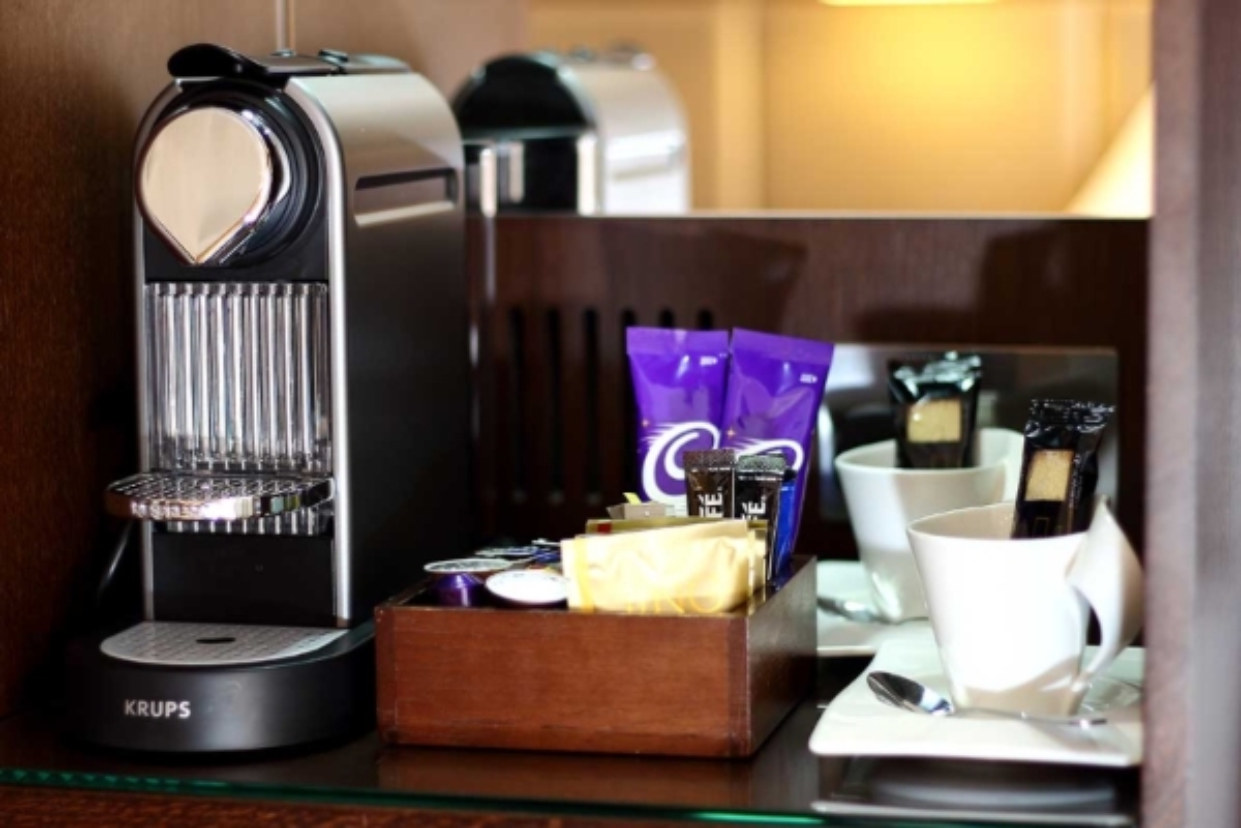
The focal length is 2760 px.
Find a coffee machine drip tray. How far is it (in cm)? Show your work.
Position in the image: (214, 642)
Endpoints: (100, 646), (344, 632)
Size in pixels = √((344 − 100)² + (646 − 632)²) = 244 px
True size ≈ 10.8 cm
Depth = focal length × true size ÷ size in pixels = 2760 × 10.8 ÷ 244 = 122.2 cm
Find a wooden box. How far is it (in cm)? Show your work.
Position in the image: (596, 675)
Endpoints: (381, 679), (811, 667)
Size in pixels = √((811 − 381)² + (679 − 667)²) = 430 px
True size ≈ 17.9 cm
Depth = focal length × true size ÷ size in pixels = 2760 × 17.9 ÷ 430 = 114.9 cm
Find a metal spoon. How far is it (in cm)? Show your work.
Position in the image: (946, 708)
Endpoints: (867, 682), (1105, 723)
Size in pixels = √((1105 − 867)² + (723 − 682)²) = 242 px
True size ≈ 10.2 cm
Depth = focal length × true size ÷ size in pixels = 2760 × 10.2 ÷ 242 = 116.3 cm
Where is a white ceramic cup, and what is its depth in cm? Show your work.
Position in the image: (1024, 607)
Endpoints: (923, 582), (1136, 632)
Size in pixels = √((1136 − 923)² + (632 − 582)²) = 219 px
True size ≈ 8.8 cm
Depth = focal length × true size ÷ size in pixels = 2760 × 8.8 ÷ 219 = 110.9 cm
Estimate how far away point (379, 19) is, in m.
1.525
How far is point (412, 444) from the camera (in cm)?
131.8
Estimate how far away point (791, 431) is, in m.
1.297
